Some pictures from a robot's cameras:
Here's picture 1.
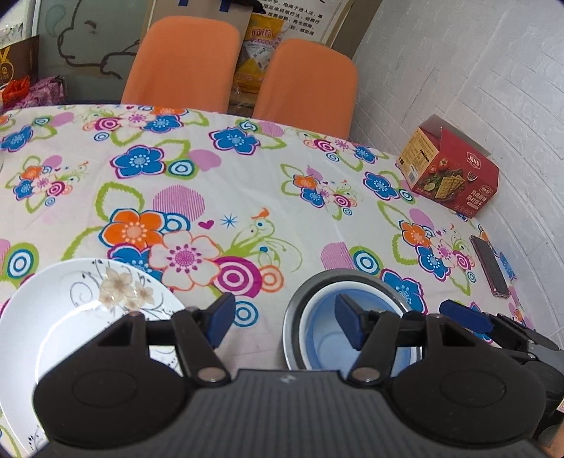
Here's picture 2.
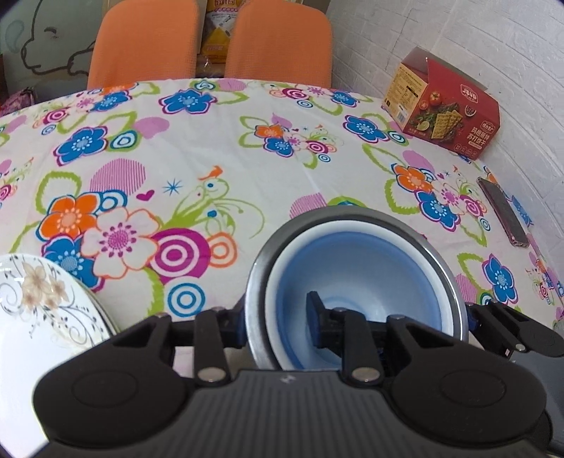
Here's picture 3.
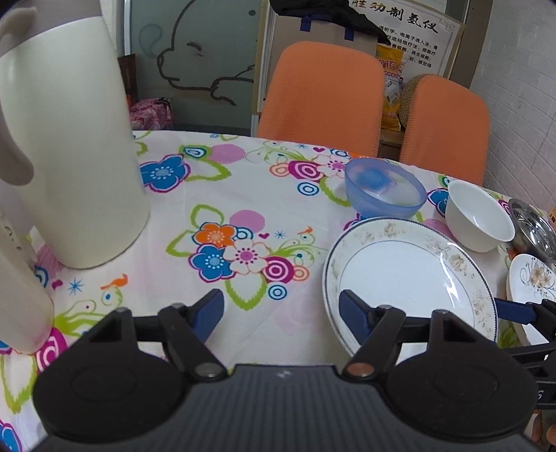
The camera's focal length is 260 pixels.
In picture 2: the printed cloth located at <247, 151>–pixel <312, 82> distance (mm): 699
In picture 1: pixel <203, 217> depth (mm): 285
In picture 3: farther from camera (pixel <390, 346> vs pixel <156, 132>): pixel <156, 132>
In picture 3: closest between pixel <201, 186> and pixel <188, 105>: pixel <201, 186>
